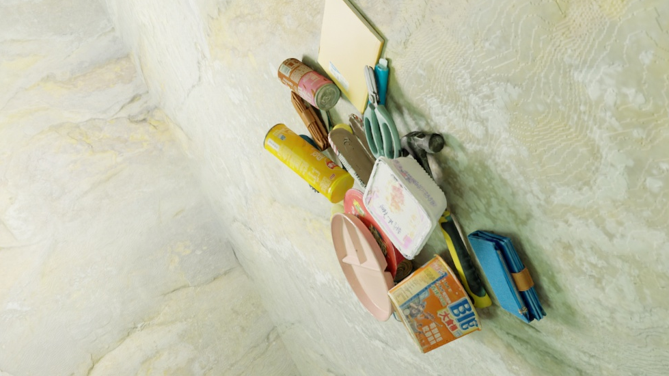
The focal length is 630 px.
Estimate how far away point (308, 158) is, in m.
1.288
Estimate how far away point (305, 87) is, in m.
1.187
